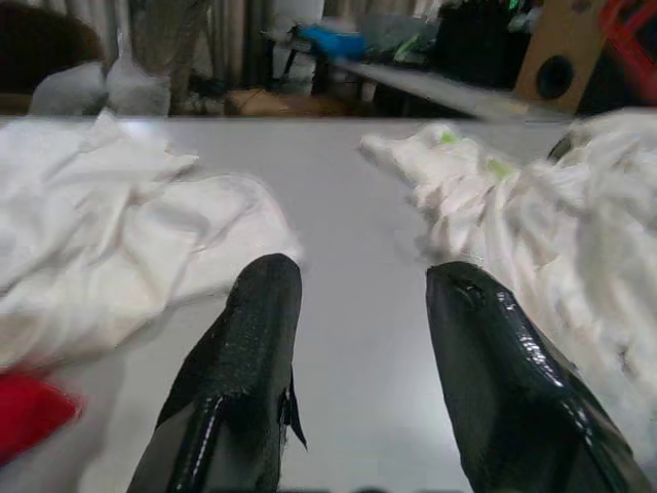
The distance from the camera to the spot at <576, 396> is 6.0 cm.
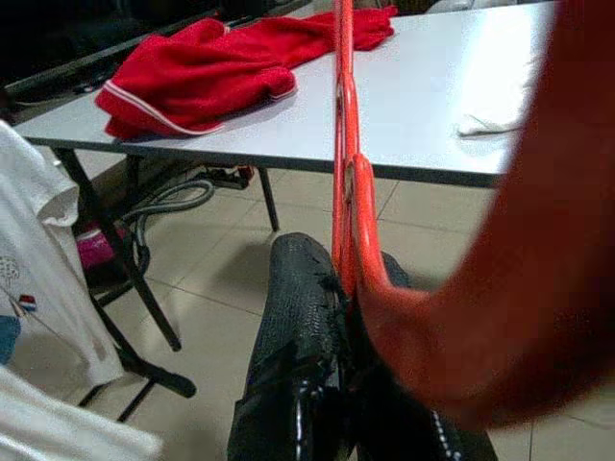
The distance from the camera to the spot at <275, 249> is 8.5 cm.
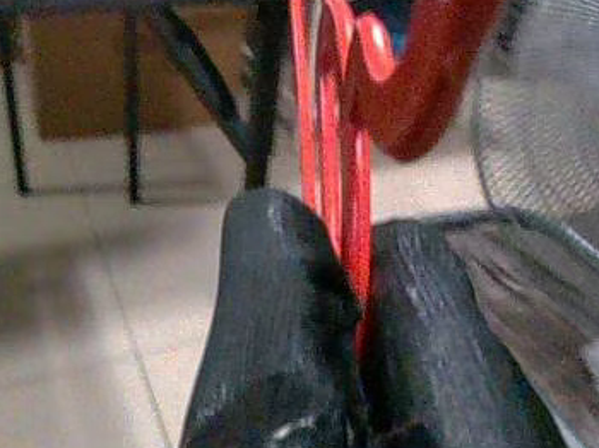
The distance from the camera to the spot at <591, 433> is 61.6 cm.
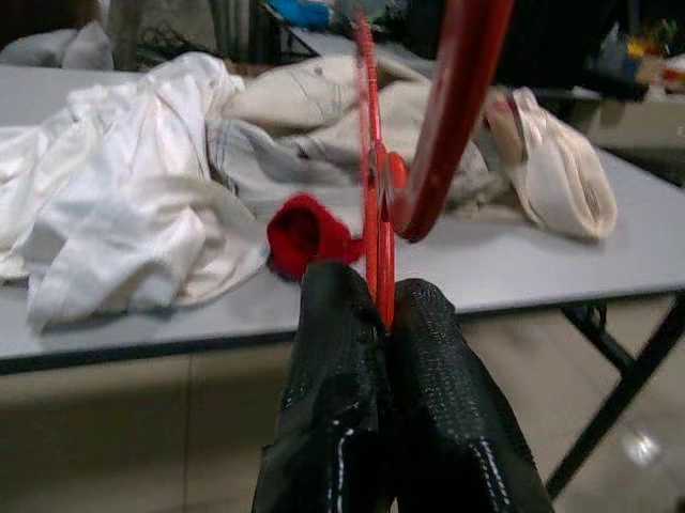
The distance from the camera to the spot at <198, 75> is 41.2 cm.
